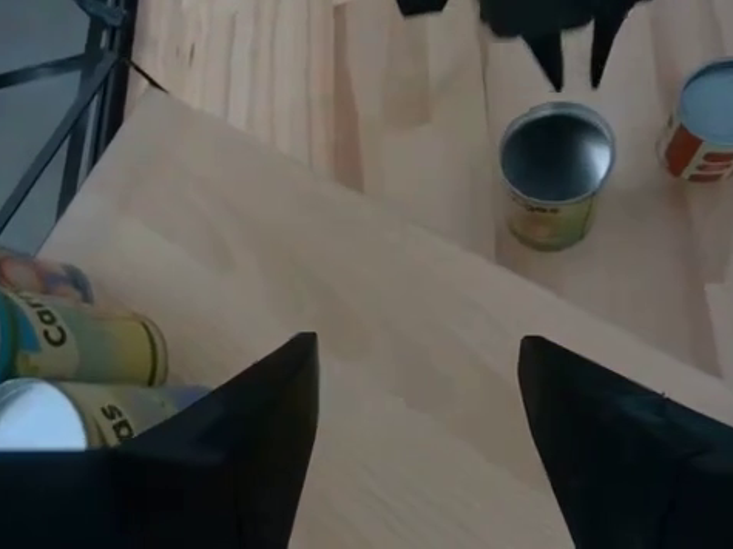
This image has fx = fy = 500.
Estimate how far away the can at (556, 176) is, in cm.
28.1
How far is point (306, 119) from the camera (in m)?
0.47
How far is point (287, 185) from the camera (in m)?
0.29
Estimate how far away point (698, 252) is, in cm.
35.4
